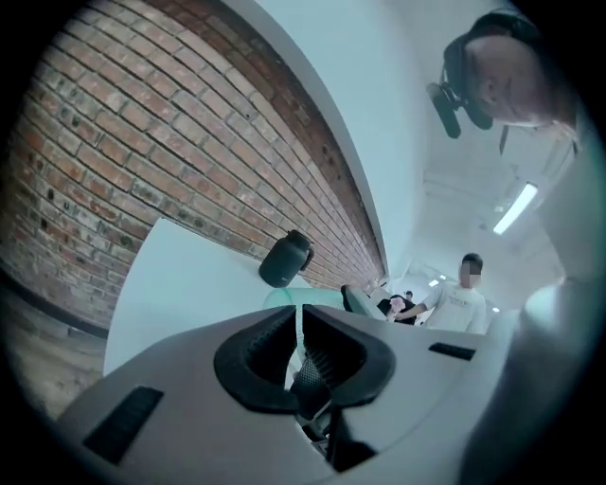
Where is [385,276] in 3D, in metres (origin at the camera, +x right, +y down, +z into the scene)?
(1.830, 0.815, 2.762)

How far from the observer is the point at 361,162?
2.034 ft

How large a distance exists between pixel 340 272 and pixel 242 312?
3.712 ft

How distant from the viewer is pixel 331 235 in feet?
3.121

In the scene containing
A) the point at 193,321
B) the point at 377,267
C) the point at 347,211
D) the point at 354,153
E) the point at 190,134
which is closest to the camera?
the point at 193,321

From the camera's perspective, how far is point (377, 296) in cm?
189.8

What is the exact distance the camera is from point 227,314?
9.71 inches

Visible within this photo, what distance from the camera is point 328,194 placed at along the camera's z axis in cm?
77.3

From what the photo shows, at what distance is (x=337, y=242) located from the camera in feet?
3.410

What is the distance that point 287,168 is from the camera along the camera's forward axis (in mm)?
560

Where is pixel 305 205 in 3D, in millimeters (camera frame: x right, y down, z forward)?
(22, -168, 703)

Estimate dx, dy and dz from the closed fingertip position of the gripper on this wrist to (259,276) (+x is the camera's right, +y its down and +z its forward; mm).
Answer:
(-161, 87, 400)

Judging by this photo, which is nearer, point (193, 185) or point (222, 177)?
point (193, 185)

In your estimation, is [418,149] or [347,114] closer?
[347,114]

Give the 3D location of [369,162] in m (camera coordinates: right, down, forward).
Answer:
(0.364, -0.403, 0.662)

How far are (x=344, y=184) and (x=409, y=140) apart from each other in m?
0.834

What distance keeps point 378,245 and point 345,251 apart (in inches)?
26.85

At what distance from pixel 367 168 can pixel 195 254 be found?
0.835 m

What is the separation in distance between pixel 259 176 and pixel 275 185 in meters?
0.075

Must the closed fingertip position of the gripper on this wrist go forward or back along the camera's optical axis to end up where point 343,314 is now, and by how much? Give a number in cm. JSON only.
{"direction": "back", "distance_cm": 2.1}

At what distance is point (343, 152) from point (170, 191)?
29.54 inches

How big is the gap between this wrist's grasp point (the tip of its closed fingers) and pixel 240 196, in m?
0.493

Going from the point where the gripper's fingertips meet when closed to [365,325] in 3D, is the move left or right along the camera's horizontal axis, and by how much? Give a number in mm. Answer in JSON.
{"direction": "right", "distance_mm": 31}

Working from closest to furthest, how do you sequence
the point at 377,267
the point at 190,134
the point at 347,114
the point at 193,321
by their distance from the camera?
1. the point at 193,321
2. the point at 190,134
3. the point at 347,114
4. the point at 377,267

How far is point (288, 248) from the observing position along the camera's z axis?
0.495 metres

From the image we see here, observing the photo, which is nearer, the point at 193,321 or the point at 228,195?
the point at 193,321

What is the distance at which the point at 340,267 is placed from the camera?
1239 millimetres
